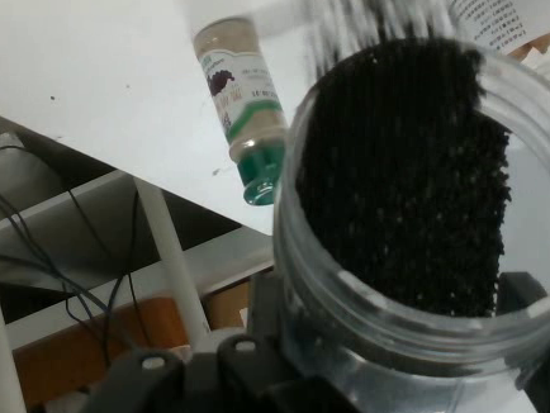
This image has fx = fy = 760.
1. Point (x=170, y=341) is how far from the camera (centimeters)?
About 132.7 cm from the camera.
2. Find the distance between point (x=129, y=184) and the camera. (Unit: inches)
About 56.4 in from the camera.
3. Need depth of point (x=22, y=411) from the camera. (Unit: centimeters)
Somewhere near 80.2 cm.
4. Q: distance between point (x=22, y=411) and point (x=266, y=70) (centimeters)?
Roughly 53.0 cm in a straight line.
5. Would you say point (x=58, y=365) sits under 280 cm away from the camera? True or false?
true
